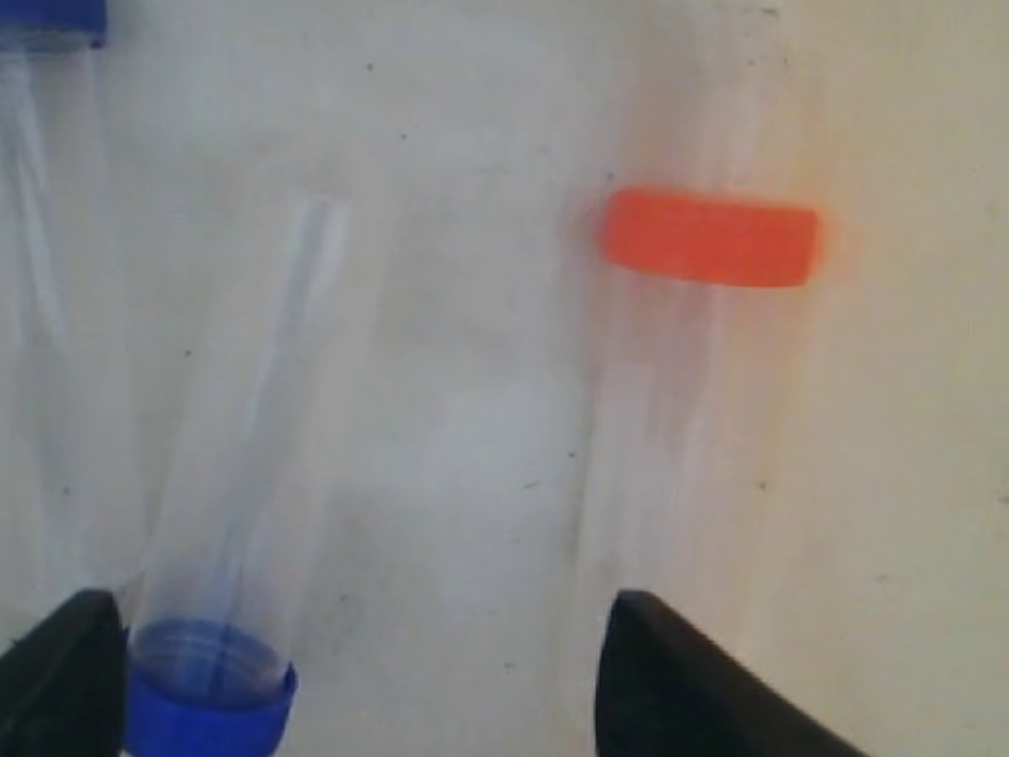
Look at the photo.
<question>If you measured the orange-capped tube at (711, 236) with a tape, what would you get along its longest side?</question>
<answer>That's around 1.5 inches.</answer>
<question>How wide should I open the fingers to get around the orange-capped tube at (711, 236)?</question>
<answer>My estimate is 0.6 inches.</answer>
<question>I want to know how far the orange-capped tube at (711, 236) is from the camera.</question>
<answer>I'd estimate 6.5 inches.</answer>
